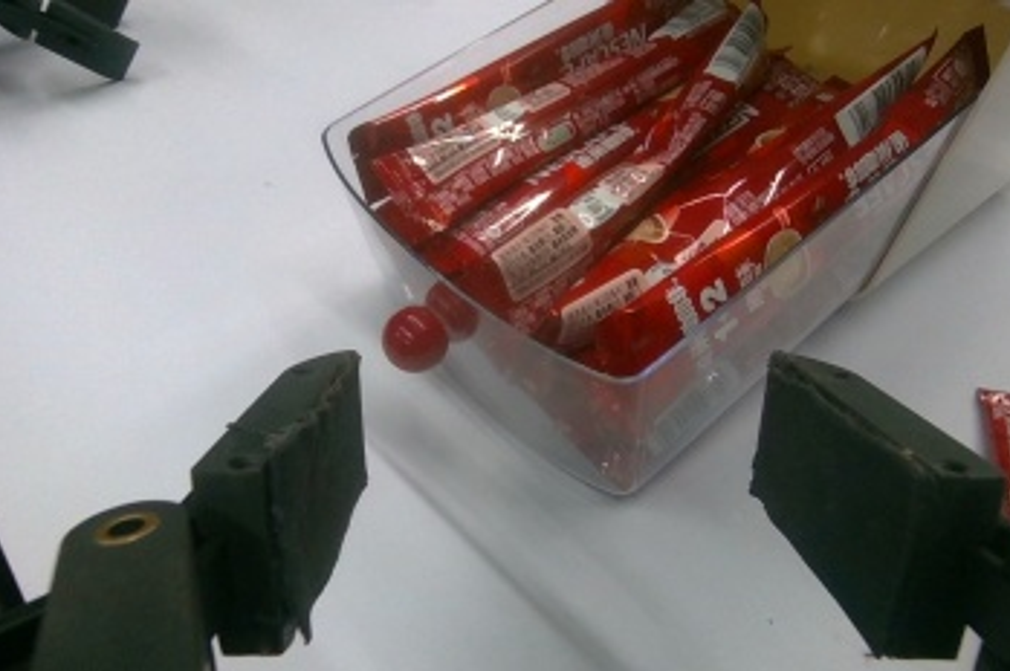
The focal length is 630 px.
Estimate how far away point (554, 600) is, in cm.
15.0
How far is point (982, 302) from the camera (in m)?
0.221
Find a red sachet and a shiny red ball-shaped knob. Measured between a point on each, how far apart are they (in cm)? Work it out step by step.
Red sachet: at (649, 325), depth: about 13.0 cm
Shiny red ball-shaped knob: at (415, 334), depth: about 15.8 cm
Difference in the image plane: about 5.2 cm
Depth difference = 15.8 - 13.0 = 2.8 cm
Straight-line distance = sqrt(difference in the image plane^2 + depth difference^2) = sqrt(5.2^2 + 2.8^2) = 5.9 cm
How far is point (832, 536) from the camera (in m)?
0.081
